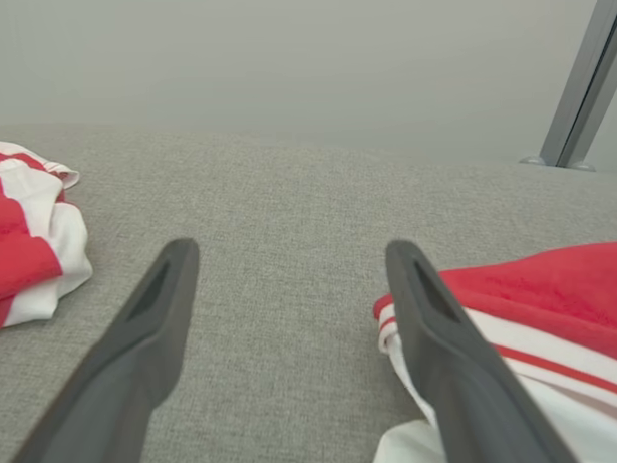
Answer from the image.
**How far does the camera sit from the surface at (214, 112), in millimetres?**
The camera is 714 millimetres from the surface at (214, 112).

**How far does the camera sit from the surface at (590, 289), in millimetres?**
The camera is 209 millimetres from the surface at (590, 289).

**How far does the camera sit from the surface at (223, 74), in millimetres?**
The camera is 680 millimetres from the surface at (223, 74).

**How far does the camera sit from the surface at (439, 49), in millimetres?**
The camera is 626 millimetres from the surface at (439, 49).

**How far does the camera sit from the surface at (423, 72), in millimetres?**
The camera is 645 millimetres from the surface at (423, 72).

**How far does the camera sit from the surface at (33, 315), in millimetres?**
The camera is 214 millimetres from the surface at (33, 315).

